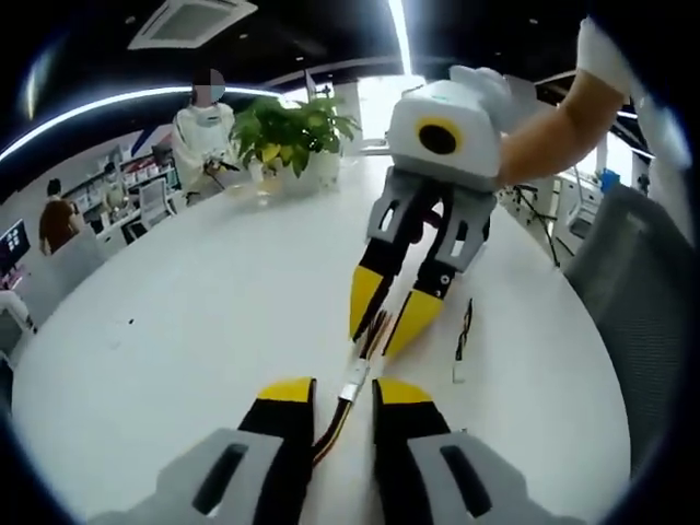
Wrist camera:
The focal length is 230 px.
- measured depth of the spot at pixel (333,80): 4001 mm
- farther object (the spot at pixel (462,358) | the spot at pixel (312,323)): the spot at pixel (312,323)
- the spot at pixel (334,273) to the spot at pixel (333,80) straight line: 5812 mm
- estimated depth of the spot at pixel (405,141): 124 mm
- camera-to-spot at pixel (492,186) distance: 125 mm
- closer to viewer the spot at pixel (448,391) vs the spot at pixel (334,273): the spot at pixel (448,391)
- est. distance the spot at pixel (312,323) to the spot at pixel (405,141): 171 mm
